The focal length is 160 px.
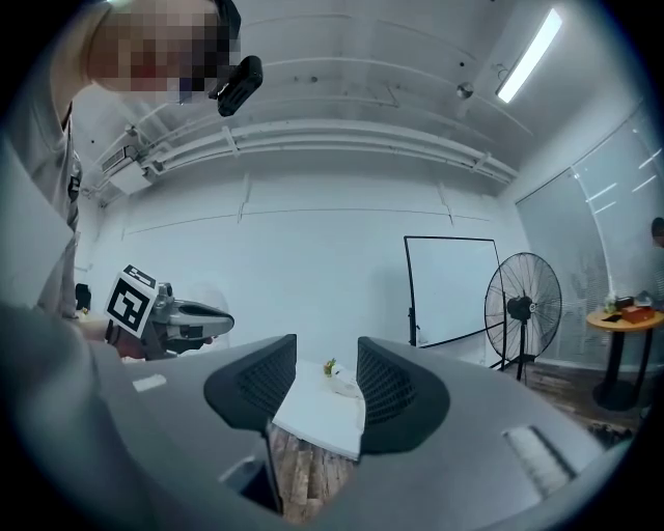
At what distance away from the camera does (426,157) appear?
139.2 cm

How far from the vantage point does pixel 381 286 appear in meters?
1.397

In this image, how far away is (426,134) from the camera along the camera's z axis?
1.148 metres

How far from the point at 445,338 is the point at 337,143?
2032 millimetres

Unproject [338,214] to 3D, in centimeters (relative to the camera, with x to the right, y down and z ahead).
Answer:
(7.3, -49.0, 156.3)

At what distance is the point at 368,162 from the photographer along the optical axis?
1.772 metres

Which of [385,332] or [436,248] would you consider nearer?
[436,248]

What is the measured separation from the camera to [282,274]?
1404 mm

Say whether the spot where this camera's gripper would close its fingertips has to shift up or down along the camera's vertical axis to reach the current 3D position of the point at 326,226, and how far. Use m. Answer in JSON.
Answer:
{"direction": "up", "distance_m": 0.403}

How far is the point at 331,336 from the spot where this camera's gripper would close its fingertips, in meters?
1.320

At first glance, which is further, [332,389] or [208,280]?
[208,280]

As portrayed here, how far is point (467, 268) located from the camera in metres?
1.147

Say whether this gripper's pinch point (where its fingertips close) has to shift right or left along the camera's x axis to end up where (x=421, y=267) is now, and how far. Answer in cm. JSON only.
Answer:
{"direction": "right", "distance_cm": 72.0}

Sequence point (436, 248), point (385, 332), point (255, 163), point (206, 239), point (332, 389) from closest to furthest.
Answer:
1. point (332, 389)
2. point (436, 248)
3. point (385, 332)
4. point (206, 239)
5. point (255, 163)

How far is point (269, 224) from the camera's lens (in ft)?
4.994

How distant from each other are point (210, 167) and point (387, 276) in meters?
2.774

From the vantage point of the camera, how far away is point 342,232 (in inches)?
59.58

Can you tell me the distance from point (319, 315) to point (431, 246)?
44.49 inches

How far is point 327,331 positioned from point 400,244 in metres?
1.097

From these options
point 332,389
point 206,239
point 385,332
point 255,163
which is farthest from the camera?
point 255,163

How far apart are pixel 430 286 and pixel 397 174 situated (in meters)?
1.444

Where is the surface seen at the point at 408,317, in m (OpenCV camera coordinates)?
(0.716, 0.524, 1.331)

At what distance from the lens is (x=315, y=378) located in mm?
815

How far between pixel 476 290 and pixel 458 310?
29.9 centimetres

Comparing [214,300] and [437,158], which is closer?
[214,300]

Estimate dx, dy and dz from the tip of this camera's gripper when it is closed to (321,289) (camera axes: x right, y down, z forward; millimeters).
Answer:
(-87, 197, 1273)

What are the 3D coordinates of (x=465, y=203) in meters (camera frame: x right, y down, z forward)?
(1.819, -0.792, 1.675)
